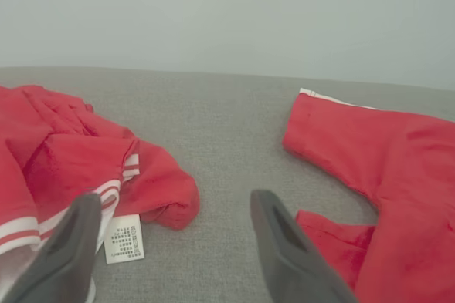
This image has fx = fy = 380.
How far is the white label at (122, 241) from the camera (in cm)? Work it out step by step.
Real span ≈ 3.0 cm
Edge pixels: (120, 217), (125, 261)
Span in pixels = √((125 - 120)² + (261 - 217)²) = 44 px
Depth = focal length · real span / span in pixels = 380 · 3.0 / 44 = 25.9 cm
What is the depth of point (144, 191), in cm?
27.2
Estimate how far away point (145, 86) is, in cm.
45.1
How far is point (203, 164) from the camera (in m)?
0.34
